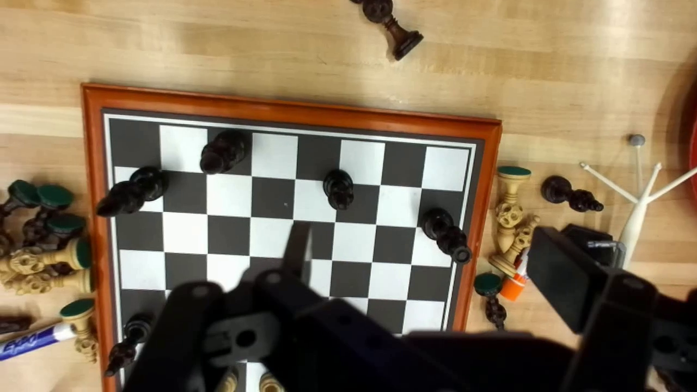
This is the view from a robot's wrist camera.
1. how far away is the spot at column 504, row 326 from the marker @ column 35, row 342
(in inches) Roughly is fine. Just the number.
19
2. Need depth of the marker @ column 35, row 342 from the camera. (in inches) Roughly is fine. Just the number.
15
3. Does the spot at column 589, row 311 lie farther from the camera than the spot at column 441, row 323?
Nope.
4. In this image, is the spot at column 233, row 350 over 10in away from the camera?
Nope.
